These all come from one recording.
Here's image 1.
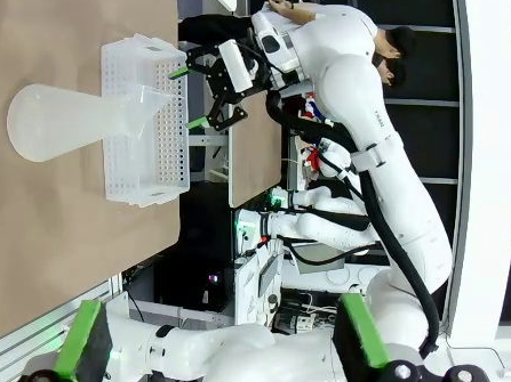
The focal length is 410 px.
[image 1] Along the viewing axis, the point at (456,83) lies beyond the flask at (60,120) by 410 cm.
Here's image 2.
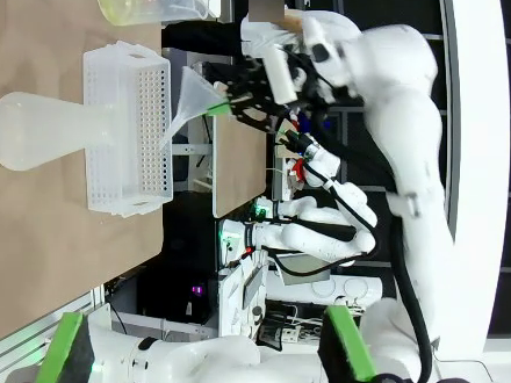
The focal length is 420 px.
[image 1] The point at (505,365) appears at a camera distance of 400 cm.
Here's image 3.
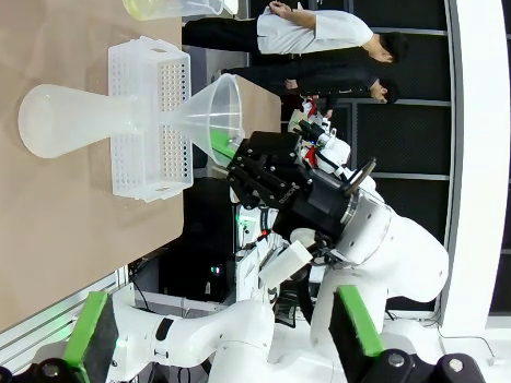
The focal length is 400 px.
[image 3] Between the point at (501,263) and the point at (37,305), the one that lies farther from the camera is the point at (501,263).
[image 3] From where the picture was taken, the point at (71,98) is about 55 cm away.
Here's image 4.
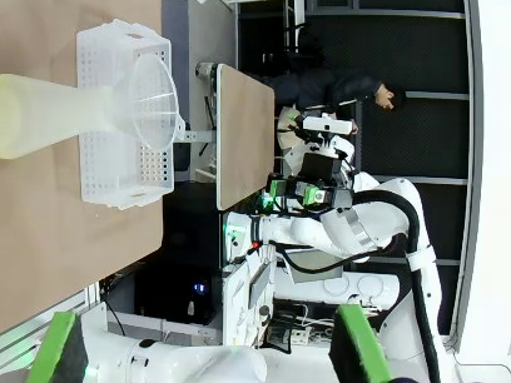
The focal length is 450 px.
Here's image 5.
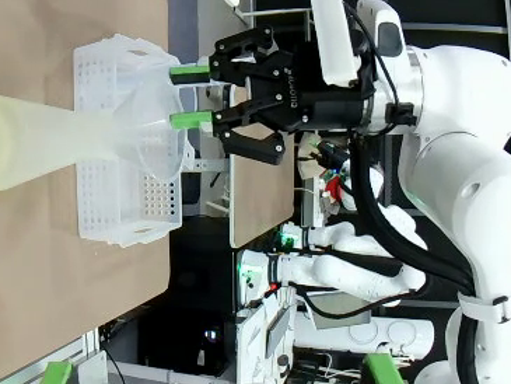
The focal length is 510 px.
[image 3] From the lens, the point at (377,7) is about 474 cm away.
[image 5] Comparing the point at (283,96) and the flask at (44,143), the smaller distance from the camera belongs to the point at (283,96).
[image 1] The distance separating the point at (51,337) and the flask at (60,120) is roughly 44 cm.
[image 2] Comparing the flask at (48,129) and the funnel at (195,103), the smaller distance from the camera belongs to the flask.
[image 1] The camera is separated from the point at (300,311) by 456 cm.
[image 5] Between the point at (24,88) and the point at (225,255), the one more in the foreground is the point at (24,88).
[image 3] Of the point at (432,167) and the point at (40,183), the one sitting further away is the point at (432,167).
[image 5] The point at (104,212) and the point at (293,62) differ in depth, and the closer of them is the point at (293,62).
